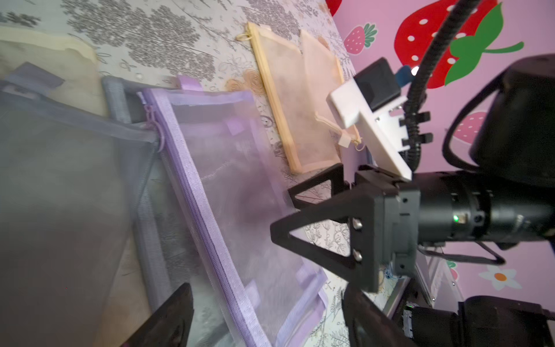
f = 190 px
From where the camera sits, does the pouch at column 228, row 180 lie nearer than the spot at column 190, row 280? (yes/no)
No.
Distance of the spot at column 346, row 307 from the lens in millimetres? Just the number.
89
Report the depth value at the spot at column 414, row 49. [millimetres] Just the number.
458
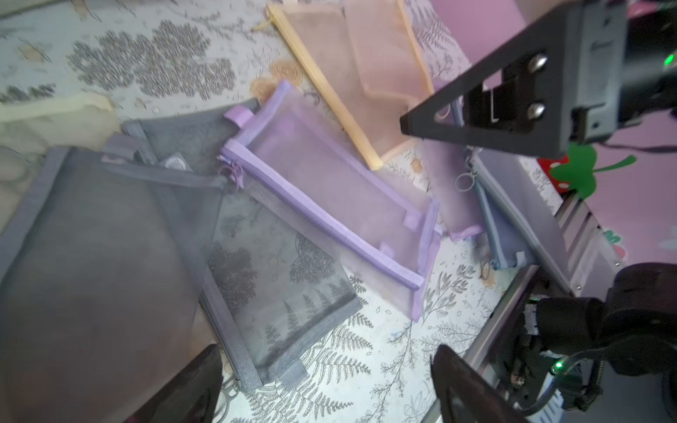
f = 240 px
From where the camera sits, does the spot at column 578, row 282 lie nearer than the spot at column 416, row 131? (yes/no)
No.
Distance of the spot at column 362, row 343 from the lens in millimetres? Just the number.
223
Report the depth value at the spot at column 205, row 290. [millimetres] Just the number.
187
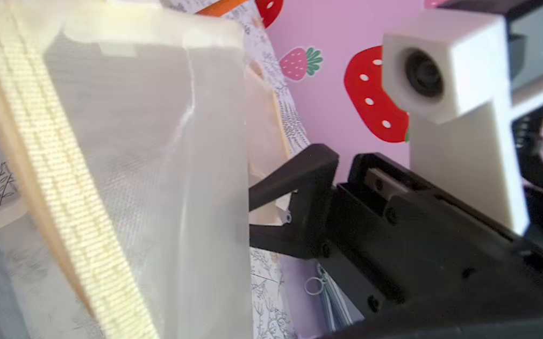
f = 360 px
From where the camera sits, does the spot at column 38, row 2 lie nearer than the spot at column 252, row 58? (yes/no)
Yes.
Distance of the spot at column 489, row 37 from the lens in millimetres? Just the number.
141
Report the depth value at the spot at column 264, row 286. [millimetres] Just the number.
432
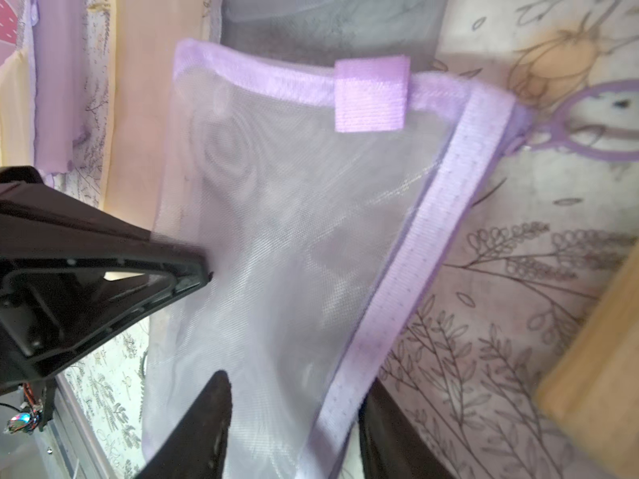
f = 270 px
From where the camera sits, does the spot at column 293, row 354 lie nearer than the spot at column 118, row 364? (yes/no)
Yes.
Distance of the pouch at column 285, row 232 from the lens in millimetres? Just the number.
115
Report the depth value at the spot at column 546, row 146. [millimetres] Just the number.
84
